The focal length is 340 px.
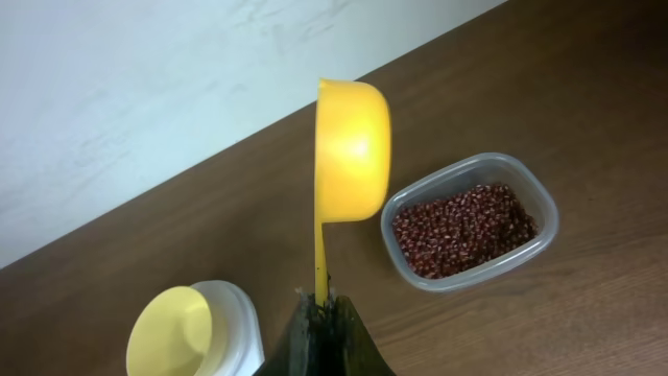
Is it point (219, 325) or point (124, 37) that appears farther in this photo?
point (124, 37)

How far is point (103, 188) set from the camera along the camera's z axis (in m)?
0.633

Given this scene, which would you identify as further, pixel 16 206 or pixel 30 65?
pixel 16 206

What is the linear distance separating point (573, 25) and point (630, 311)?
40.7 centimetres

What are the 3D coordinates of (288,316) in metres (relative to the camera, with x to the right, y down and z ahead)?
(-0.055, 0.167, 0.436)

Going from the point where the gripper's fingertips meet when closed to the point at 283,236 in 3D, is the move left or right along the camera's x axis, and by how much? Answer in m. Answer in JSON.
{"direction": "left", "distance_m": 0.070}

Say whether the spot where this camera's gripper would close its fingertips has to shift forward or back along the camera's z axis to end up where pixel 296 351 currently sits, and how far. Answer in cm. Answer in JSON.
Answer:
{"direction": "back", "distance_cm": 3.2}

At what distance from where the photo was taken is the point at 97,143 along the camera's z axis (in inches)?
21.97

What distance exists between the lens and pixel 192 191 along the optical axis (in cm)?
62.0

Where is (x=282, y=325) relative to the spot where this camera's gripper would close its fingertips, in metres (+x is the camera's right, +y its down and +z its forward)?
(-0.062, 0.142, 0.338)

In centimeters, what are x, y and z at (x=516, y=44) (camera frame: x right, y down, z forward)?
(28.5, -22.0, 51.7)

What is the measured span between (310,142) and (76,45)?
345mm

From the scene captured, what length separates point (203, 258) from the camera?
1.752 feet

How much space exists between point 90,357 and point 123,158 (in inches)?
12.77

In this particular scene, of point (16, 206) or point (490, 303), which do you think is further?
point (16, 206)

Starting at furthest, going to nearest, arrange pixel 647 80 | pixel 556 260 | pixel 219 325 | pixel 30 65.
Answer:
pixel 30 65 > pixel 647 80 > pixel 219 325 > pixel 556 260

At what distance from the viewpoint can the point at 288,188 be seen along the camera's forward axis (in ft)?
1.773

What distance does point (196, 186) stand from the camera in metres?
0.623

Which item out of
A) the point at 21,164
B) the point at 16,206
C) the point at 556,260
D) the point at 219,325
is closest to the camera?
the point at 556,260

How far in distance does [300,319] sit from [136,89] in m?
0.547

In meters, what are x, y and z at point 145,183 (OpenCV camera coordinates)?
(-0.360, -0.008, 0.654)

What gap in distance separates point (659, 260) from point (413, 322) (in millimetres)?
244

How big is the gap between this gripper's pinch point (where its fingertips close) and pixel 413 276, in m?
0.253

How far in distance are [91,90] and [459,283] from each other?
551mm

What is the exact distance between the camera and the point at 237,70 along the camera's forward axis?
0.530 m

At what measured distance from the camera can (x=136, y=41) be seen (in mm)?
456

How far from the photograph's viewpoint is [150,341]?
16.25 inches
